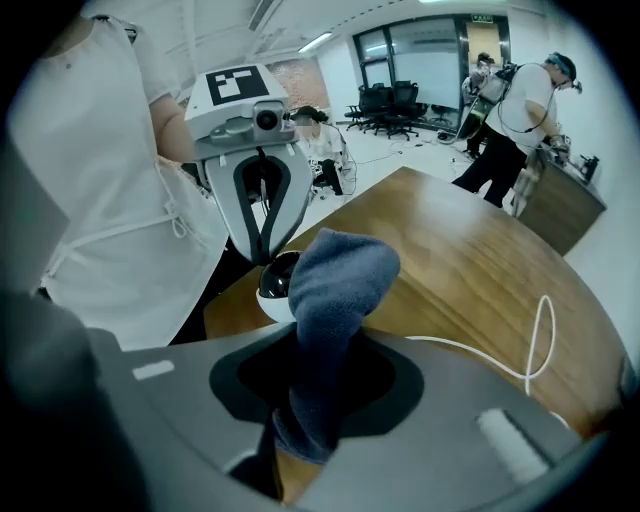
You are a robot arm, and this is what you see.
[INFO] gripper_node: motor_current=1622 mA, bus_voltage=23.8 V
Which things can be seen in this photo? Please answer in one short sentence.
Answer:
The photo shows grippers, a dark blue cloth, a wooden table, a white cable, several people, and black office chairs.
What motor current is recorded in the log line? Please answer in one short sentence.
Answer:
The recorded motor current is 1622 mA.
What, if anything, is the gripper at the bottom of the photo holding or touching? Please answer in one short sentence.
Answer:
The gripper is holding a dark blue cloth.
Can you tell how far the dark blue cloth near (x=335, y=290) is from the camera (centimetres)?
Answer:
I'd say 9.0 cm.
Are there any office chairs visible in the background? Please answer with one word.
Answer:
Yes
